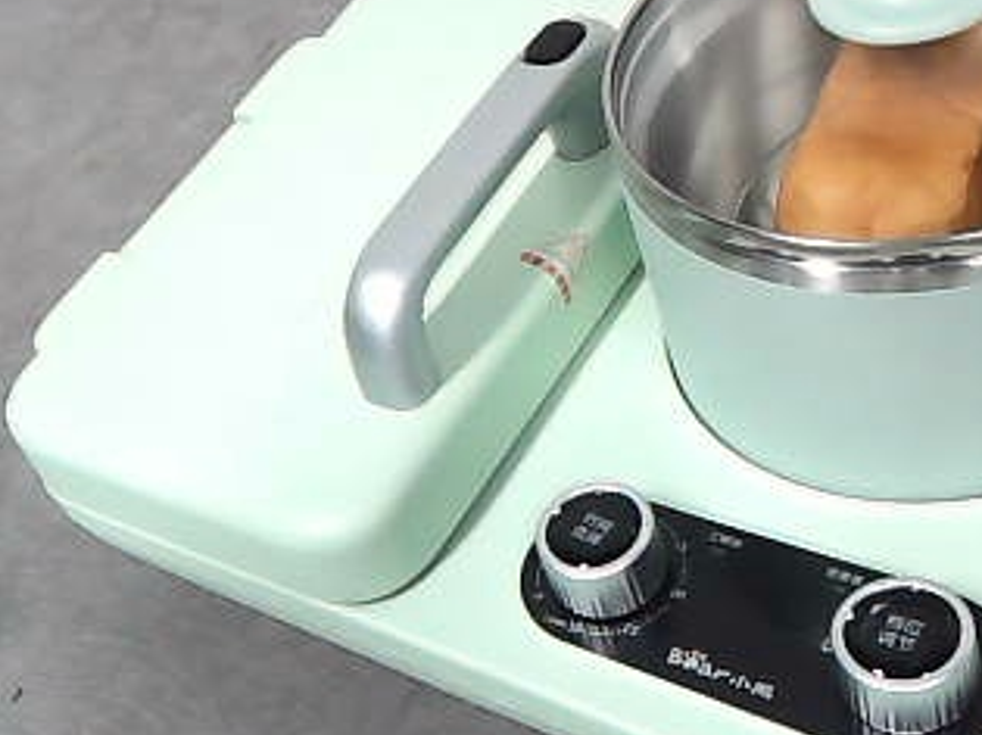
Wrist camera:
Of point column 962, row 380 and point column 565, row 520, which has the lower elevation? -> It's point column 565, row 520.
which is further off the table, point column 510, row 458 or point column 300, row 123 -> It's point column 300, row 123.
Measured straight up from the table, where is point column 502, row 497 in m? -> It's 0.056 meters up.
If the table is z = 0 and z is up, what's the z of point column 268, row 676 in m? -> It's 0.000 meters up.
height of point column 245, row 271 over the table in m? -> Its height is 0.088 meters.
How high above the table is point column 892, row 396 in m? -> Its height is 0.099 meters.
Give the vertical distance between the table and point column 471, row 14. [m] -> Its height is 0.090 meters.
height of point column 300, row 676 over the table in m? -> Its height is 0.000 meters.
